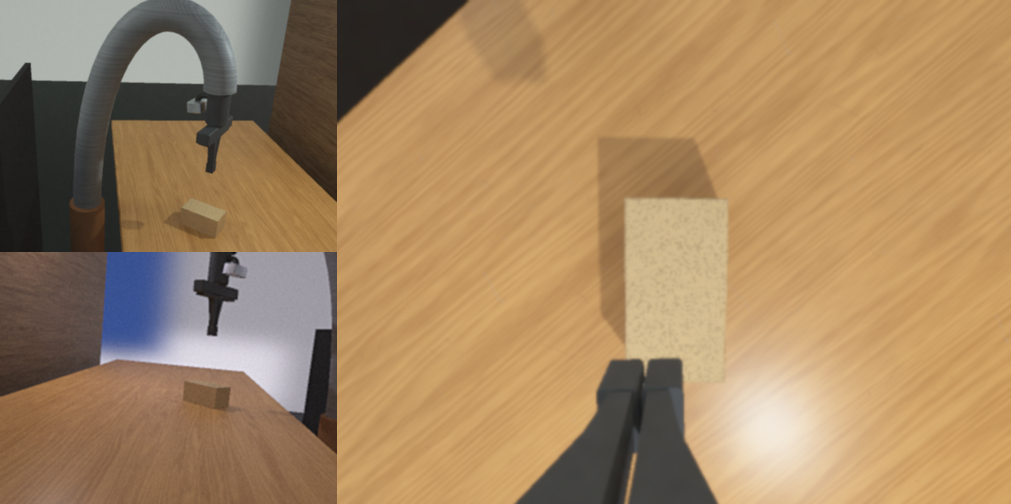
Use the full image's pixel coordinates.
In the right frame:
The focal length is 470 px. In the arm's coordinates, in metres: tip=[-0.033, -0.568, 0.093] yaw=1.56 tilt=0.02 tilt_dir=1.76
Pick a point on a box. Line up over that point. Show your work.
Box: pixel (677, 282)
Where the gripper would land: (656, 310)
Offset right in the picture ≈ 0.012 m
Offset up in the picture ≈ 0.014 m
Picture right, in the arm's axes = (cos(yaw), sin(yaw)) = (cos(1.56), sin(1.56)) = (0.011, 1.000)
Picture up, in the arm's axes = (-sin(yaw), cos(yaw)) = (-1.000, 0.011)
Move = offset right · picture right + offset up · picture up = 0.012 · (0.011, 1.000) + 0.014 · (-1.000, 0.011) = (-0.014, 0.012) m
New position = tip + move = (-0.033, -0.568) + (-0.014, 0.012) = (-0.047, -0.556) m
Distance to move = √((-0.014)² + 0.012²) = 0.018 m
Lined up already (within 0.02 m)? 0.018 < 0.02, so yes
